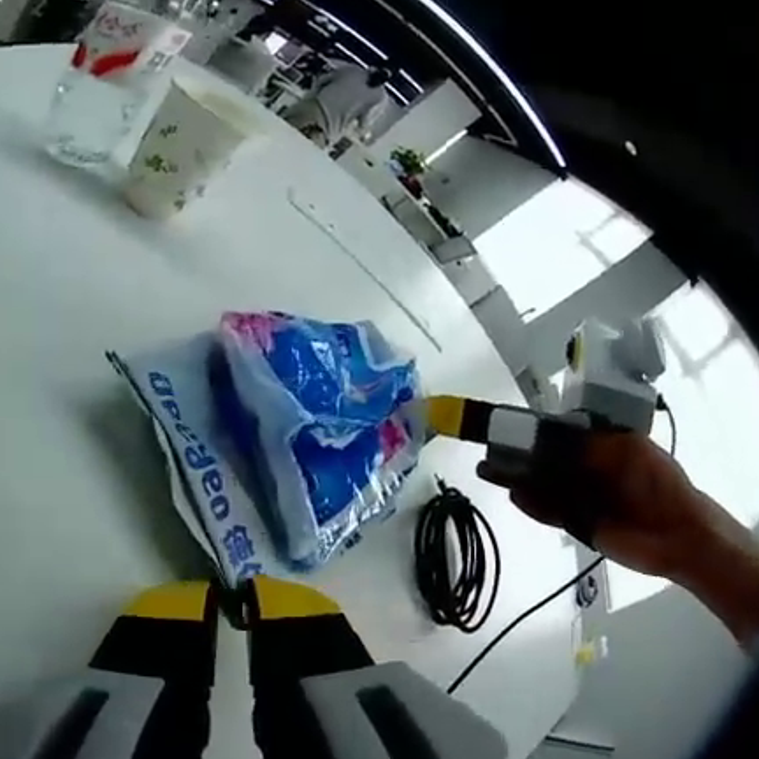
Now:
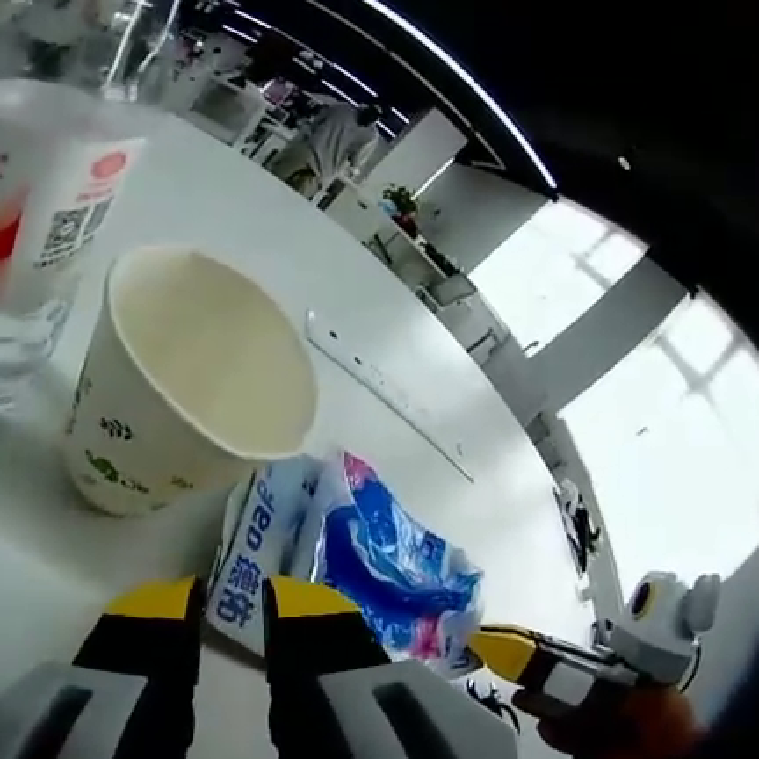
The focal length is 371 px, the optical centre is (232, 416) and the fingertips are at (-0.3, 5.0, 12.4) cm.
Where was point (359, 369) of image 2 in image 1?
[332, 231]
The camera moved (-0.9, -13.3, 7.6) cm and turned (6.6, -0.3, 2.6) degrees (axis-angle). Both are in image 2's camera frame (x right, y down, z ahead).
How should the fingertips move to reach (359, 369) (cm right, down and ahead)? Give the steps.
Same point in image 1: (332, 231)
Lens distortion: too large to triangulate
Estimated depth ≈ 34.1 cm
Right of the camera ≈ 12.2 cm
Down from the camera ≈ -4.5 cm
Offset = (right, down, depth) - fingertips = (12.2, -4.5, 34.1) - (-0.3, 5.0, 12.4) = (12.5, -9.5, 21.7) cm
Between the fingers? no
